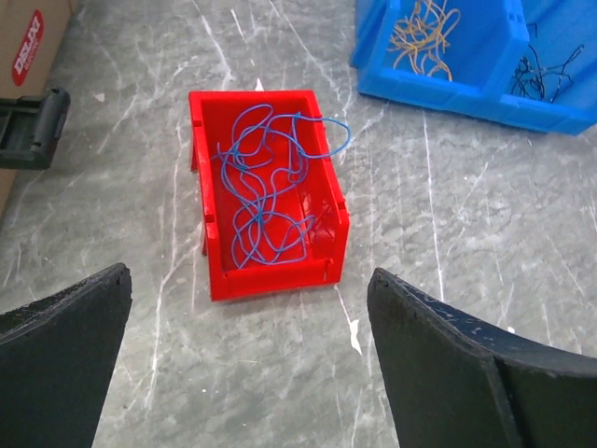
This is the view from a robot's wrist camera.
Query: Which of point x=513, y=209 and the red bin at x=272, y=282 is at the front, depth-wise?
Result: the red bin at x=272, y=282
